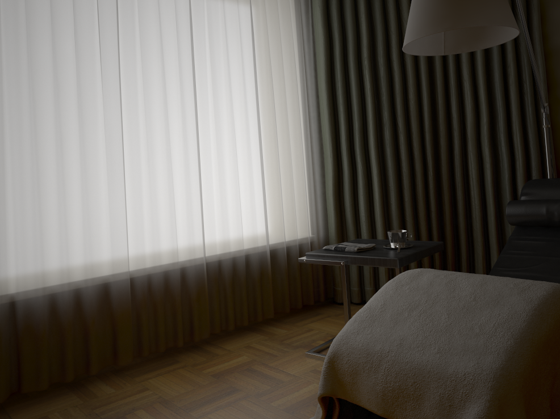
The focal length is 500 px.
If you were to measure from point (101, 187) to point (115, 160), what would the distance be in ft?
0.49

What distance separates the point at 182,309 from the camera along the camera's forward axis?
2818mm

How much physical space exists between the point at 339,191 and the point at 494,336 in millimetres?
2078

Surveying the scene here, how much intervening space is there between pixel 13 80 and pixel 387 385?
199 centimetres

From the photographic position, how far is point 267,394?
7.23 ft

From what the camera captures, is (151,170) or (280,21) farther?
(280,21)

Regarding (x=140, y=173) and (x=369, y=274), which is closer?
(x=140, y=173)

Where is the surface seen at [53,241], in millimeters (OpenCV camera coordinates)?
(-1059, 149, 2370)

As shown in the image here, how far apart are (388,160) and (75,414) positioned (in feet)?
7.55

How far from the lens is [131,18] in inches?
101

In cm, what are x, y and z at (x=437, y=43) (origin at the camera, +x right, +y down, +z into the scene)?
(70, -74, 219)

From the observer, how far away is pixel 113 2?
2.48 meters

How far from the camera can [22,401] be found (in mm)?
2324

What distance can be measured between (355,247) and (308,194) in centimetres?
105

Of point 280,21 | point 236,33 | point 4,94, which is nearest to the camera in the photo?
point 4,94

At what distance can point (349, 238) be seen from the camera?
3478mm

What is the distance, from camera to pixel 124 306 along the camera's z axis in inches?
101

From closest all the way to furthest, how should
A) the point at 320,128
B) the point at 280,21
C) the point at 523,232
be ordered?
the point at 523,232 < the point at 280,21 < the point at 320,128

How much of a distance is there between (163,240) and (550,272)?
1896 mm

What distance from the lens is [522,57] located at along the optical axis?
3.27m

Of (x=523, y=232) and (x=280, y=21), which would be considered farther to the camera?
(x=280, y=21)

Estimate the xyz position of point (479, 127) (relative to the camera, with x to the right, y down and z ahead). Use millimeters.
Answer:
(1364, -564, 3394)

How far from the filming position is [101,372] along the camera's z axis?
2590 mm
